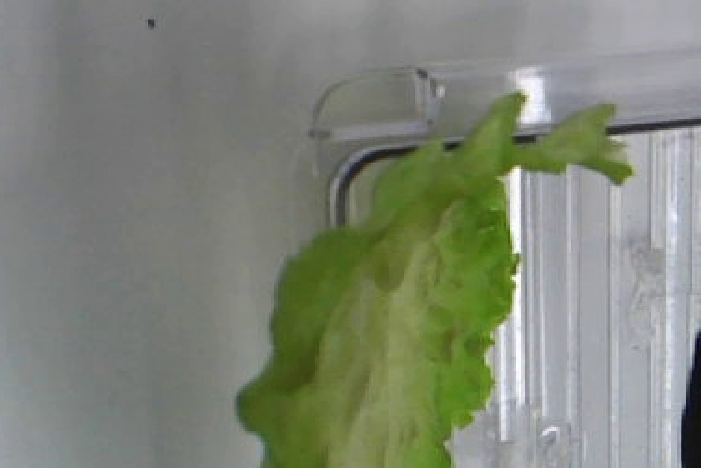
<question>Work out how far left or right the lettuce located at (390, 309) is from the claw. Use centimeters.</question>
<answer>That's 1.1 centimeters right.</answer>
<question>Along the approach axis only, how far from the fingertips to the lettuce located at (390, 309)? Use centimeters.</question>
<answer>Around 3.1 centimeters forward.</answer>
